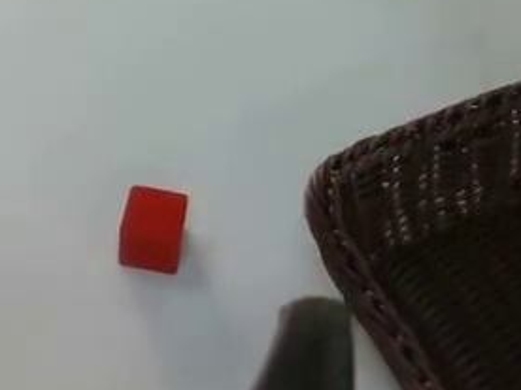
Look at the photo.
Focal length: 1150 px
Question: To grasp the red block, what opening width is needed? Reply in plain English.
Answer: Looks like 3.0 centimetres.

Question: Measure how far the red block at (x=153, y=217) and the basket at (x=501, y=236) are from each other. Reply in plain English.
Answer: ~18.6 centimetres

